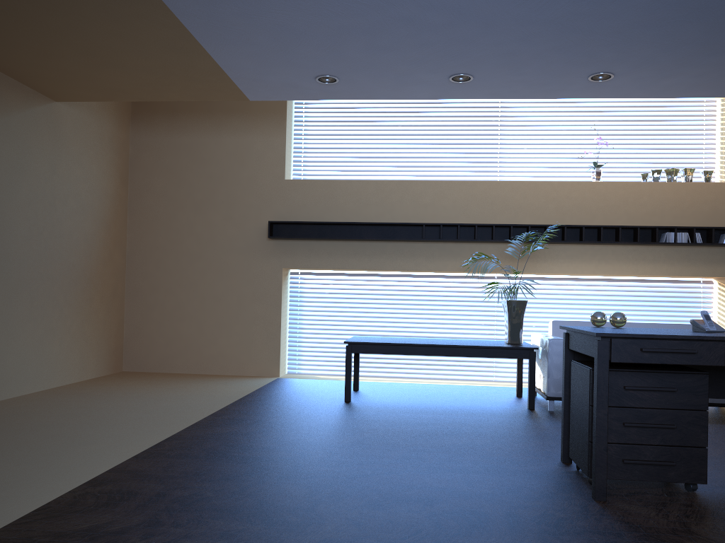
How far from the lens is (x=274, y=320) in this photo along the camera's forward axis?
8.04 meters

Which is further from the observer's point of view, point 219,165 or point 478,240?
point 219,165

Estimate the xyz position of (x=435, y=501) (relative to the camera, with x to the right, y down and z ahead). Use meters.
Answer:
(0.38, 1.10, 3.24)

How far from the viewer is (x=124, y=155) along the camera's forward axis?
26.7 feet

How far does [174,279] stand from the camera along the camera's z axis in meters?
8.17

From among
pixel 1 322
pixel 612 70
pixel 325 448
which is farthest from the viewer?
pixel 1 322

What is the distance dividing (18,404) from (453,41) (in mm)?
4876

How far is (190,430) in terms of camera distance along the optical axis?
4784mm

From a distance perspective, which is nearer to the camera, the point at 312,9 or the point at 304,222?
the point at 312,9

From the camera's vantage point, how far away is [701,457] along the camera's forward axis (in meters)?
3.46

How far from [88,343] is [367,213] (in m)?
3.69

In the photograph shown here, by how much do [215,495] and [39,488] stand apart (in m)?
0.93

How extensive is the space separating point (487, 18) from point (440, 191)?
3533mm

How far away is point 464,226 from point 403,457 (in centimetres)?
423

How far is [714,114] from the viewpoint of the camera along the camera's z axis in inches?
311

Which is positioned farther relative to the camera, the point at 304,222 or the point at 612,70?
the point at 304,222

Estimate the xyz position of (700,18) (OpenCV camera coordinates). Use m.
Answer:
(2.33, -1.86, 4.32)

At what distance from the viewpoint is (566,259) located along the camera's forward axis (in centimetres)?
770

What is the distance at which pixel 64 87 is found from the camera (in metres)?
6.12

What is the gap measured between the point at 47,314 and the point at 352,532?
5.03 meters

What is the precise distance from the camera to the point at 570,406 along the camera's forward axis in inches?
161

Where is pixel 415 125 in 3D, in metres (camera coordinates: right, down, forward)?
(0.69, -2.14, 8.25)

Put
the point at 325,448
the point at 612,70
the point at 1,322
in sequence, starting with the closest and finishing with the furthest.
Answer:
the point at 325,448 → the point at 612,70 → the point at 1,322
